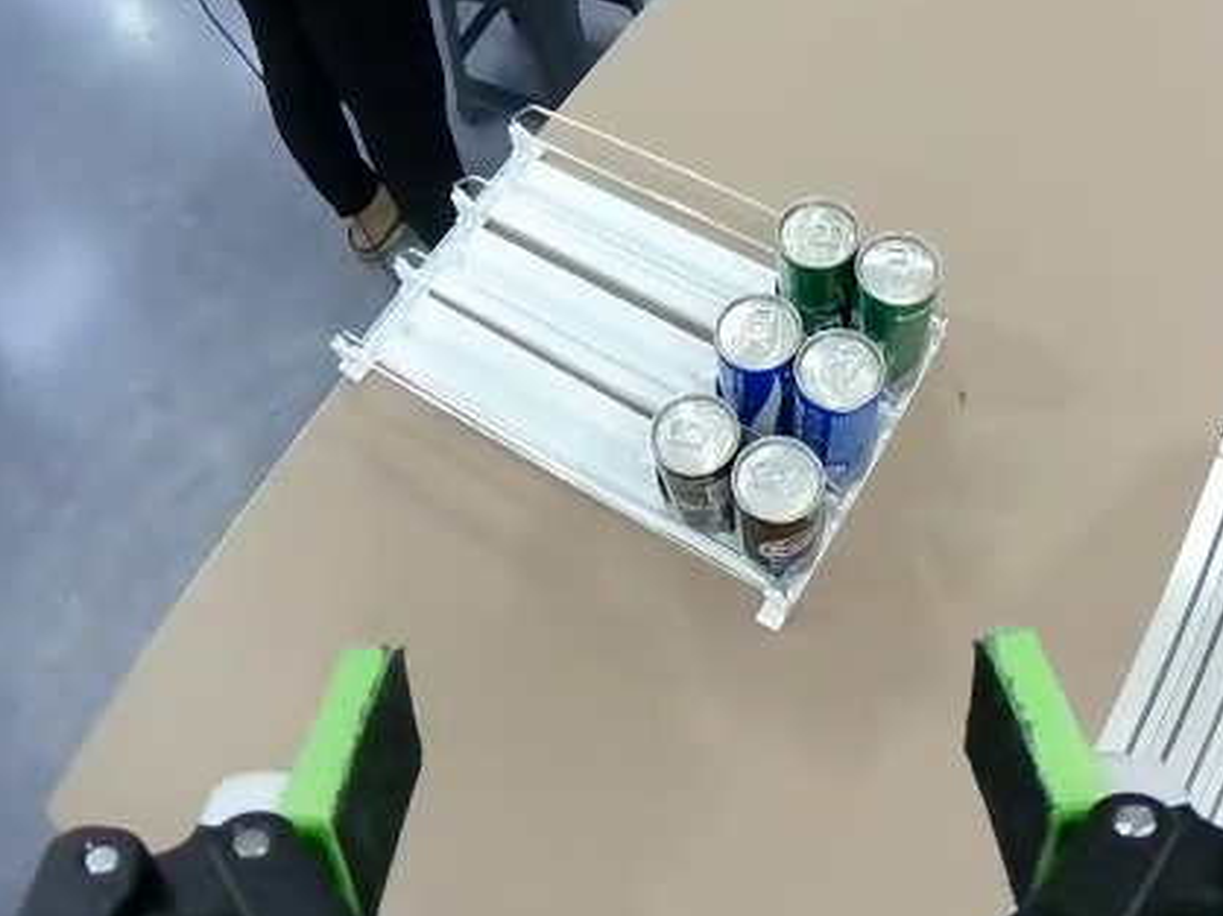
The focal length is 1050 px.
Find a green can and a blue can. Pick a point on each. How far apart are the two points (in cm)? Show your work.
Green can: at (902, 270), depth ≈ 61.9 cm
Blue can: at (759, 329), depth ≈ 60.6 cm
Difference across the image ≈ 9.3 cm
Depth difference = 61.9 - 60.6 = 1.3 cm
Total distance = sqrt(difference across the image^2 + depth difference^2) = sqrt(9.3^2 + 1.3^2) = 9.4 cm
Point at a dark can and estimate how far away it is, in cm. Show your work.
Location: (779, 469)
Opposite edges: (738, 509), (823, 509)
Apparent span = 823 - 738 = 85 px
Physical span ≈ 4.7 cm
Distance from the camera = focal length * physical span / apparent span = 1050 * 4.7 / 85 = 58.1 cm
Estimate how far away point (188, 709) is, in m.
0.652
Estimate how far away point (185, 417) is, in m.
1.775
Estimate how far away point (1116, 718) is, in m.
0.739
